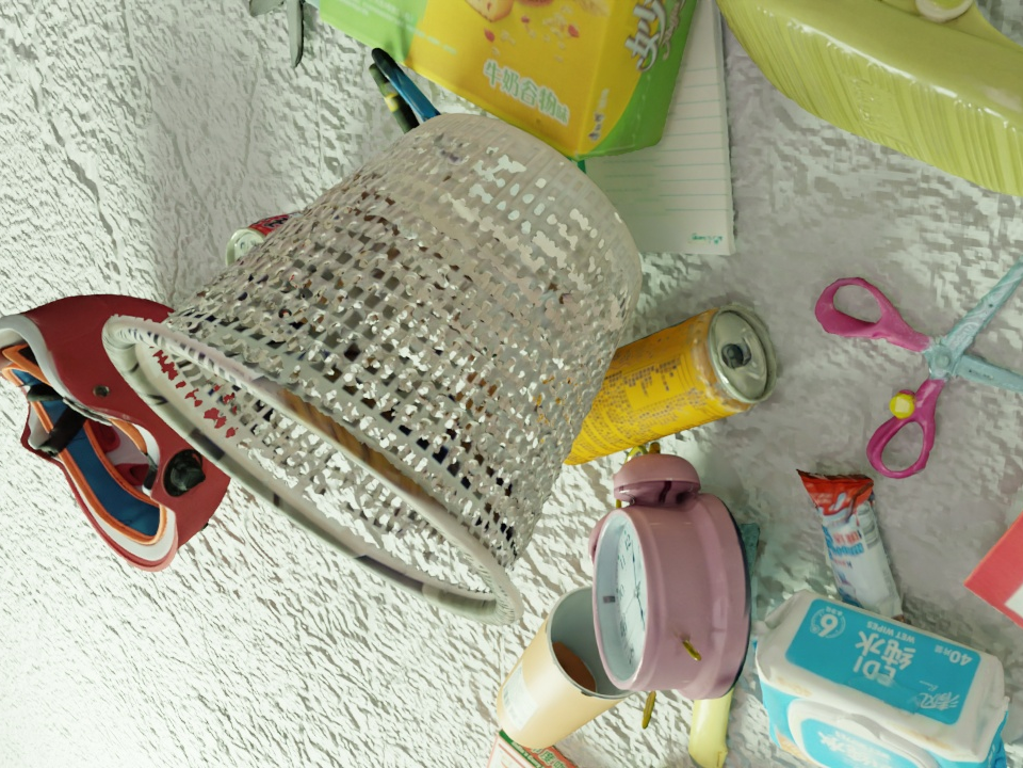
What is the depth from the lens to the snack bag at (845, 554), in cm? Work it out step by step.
Opposite edges: (839, 474), (888, 617)
True span across the view: about 8.2 cm
Span in the image = sqrt((888 - 839)^2 + (617 - 474)^2) = 151 px
Focal length: about 980 px
Distance = focal length * true span / span in the image = 980 * 8.2 / 151 = 53.2 cm
